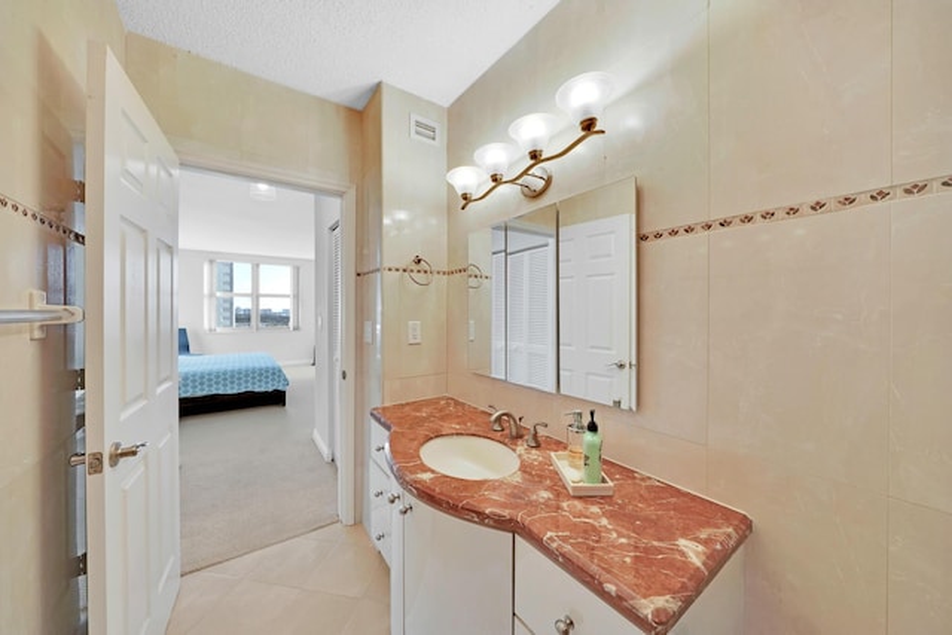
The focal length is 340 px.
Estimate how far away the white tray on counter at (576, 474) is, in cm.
97.9
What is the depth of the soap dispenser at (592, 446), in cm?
99.0
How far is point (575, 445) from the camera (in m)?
1.120
